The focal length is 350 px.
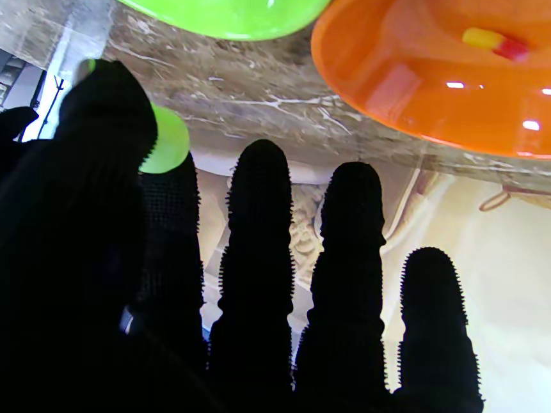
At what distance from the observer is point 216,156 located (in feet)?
2.18

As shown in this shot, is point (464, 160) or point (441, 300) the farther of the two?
point (464, 160)

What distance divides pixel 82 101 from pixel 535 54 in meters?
0.20

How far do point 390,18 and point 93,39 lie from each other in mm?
365

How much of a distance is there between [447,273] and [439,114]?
11.9cm

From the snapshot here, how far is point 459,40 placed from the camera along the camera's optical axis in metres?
0.18

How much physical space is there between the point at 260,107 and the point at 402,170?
200 mm

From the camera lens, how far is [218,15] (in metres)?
0.17

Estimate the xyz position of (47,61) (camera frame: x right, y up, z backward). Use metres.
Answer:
(-0.395, 0.253, -0.562)

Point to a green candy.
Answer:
(164, 140)

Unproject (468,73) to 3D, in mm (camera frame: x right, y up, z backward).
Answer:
(97, 68, -194)

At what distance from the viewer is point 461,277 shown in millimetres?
400

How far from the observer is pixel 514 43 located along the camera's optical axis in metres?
0.17

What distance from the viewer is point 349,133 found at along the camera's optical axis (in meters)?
0.44

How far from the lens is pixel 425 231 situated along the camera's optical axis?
0.44m

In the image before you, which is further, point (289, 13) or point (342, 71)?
point (342, 71)

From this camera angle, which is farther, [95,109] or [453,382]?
[453,382]

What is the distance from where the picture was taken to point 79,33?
1.273 feet
